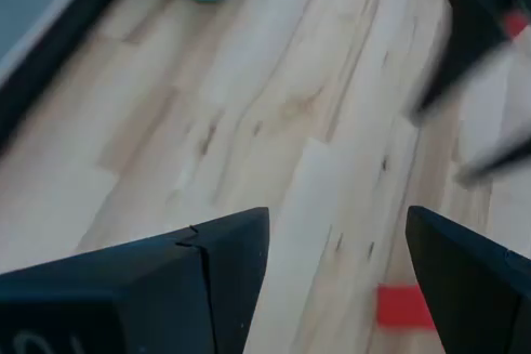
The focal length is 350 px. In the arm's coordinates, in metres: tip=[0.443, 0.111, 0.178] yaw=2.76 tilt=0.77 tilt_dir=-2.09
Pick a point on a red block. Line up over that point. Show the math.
Red block: pixel (402, 306)
Spot straight below the gripper: (290, 279)
Offset right in the image ~ 0.084 m
Offset up in the image ~ -0.020 m
Image right, in the arm's axes = (cos(yaw), sin(yaw)) = (cos(2.76), sin(2.76)) = (-0.928, 0.372)
Image up, in the arm's axes = (-sin(yaw), cos(yaw)) = (-0.372, -0.928)
Move = offset right * image right + offset up * image up = 0.084 * (-0.928, 0.372) + (-0.020) * (-0.372, -0.928) = (-0.071, 0.050) m
Goal = tip + move = (0.443, 0.111) + (-0.071, 0.050) = (0.372, 0.161) m
Distance to move = sqrt((-0.071)**2 + 0.050**2) = 0.087 m
Already lined up (within 0.02 m)? 0.087 >= 0.02, so no
